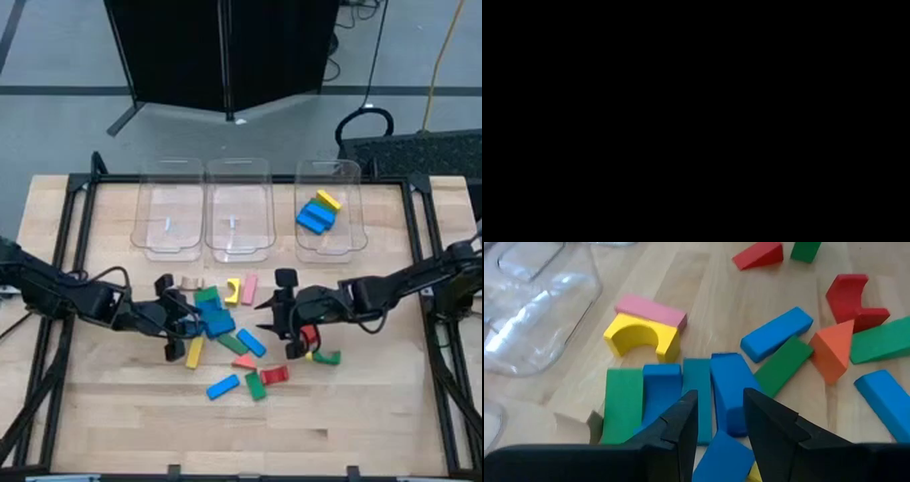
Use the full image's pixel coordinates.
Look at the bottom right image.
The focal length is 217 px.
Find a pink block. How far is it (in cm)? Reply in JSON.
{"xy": [650, 310], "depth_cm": 21.7}
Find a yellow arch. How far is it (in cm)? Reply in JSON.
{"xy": [642, 337], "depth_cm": 20.3}
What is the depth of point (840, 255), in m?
0.290
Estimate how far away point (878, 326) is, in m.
0.205
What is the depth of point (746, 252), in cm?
28.0
